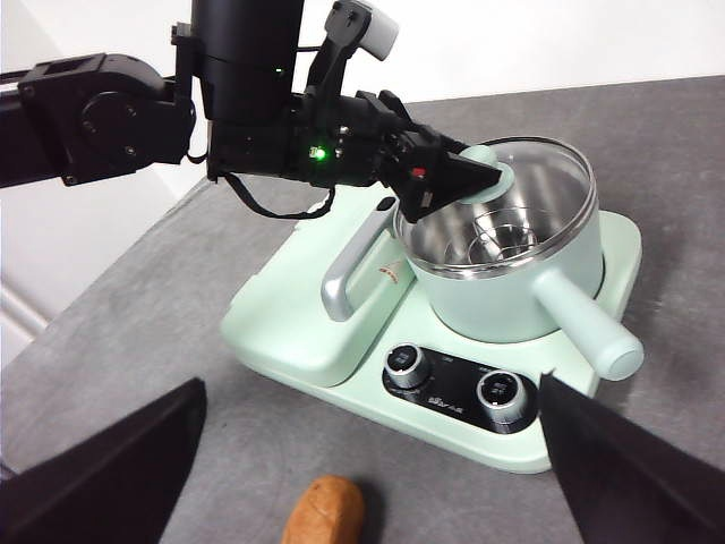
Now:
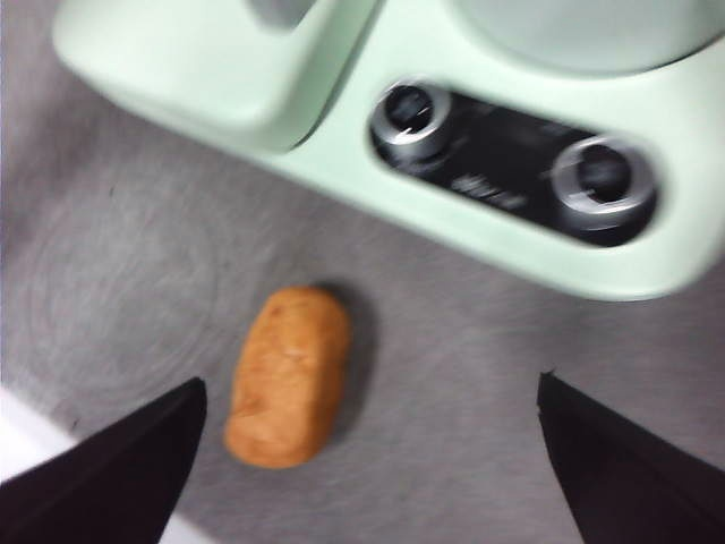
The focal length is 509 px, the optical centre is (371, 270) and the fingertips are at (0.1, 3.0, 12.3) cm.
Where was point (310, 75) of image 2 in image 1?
[354, 342]
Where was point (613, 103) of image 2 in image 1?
[509, 357]
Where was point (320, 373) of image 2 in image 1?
[339, 527]
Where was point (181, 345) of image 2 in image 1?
[250, 529]
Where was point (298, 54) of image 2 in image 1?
[349, 331]
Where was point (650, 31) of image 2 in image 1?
[523, 322]
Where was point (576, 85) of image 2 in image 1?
[490, 347]
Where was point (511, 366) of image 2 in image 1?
[470, 537]
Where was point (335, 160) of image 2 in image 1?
[363, 390]
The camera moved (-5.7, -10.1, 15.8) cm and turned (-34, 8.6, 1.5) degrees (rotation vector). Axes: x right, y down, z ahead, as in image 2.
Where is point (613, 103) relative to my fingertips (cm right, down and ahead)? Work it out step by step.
In image 1: (509, 357)
Lens distortion: small
Corrected for the turn = (509, 357) rotated by (34, -8.6, -1.5) degrees = (433, 39)
Disparity in x = 433 - 613 = -180 px
Pixels from centre = 433 - 371 = 62 px
Depth = (focal length × move right - pixels from centre × move ahead) / disparity = (509 × (-5.7) - 62 × 15.8) / (-180) = (-2901.3 - 979.6) / (-180) = -3880.9 / (-180) = 21.6 cm
Right of the camera = (x - centre x) × depth / focal length = (613 - 371) × 21.6 / 509 = 10.3 cm
Down from the camera = (y - centre y) × depth / focal length = (103 - 270) × 21.6 / 509 = -7.1 cm
From the fingertips = (right, down, depth) - fingertips = (10.3, -7.1, 21.6) - (0.1, 3.0, 12.3) = (10.2, -10.1, 9.3) cm
Between the fingers? no
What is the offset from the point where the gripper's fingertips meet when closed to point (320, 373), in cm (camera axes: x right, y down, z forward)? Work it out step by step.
In image 1: (339, 527)
Lens distortion: small
Corrected for the turn = (339, 527) rotated by (34, -8.6, -1.5) degrees = (268, 208)
Disparity in y = 208 - 373 = -165 px
Pixels from centre = 208 - 270 = -62 px
Depth = (focal length × move down - pixels from centre × move ahead) / disparity = (509 × (-10.1) - (-62) × 15.8) / (-165) = (-5140.9 - (-979.6)) / (-165) = -4161.3 / (-165) = 25.2 cm
Right of the camera = (x - centre x) × depth / focal length = (320 - 371) × 25.2 / 509 = -2.5 cm
Down from the camera = (y - centre y) × depth / focal length = (373 - 270) × 25.2 / 509 = 5.1 cm
From the fingertips = (right, down, depth) - fingertips = (-2.5, 5.1, 25.2) - (0.1, 3.0, 12.3) = (-2.6, 2.1, 12.9) cm
Between the fingers? no
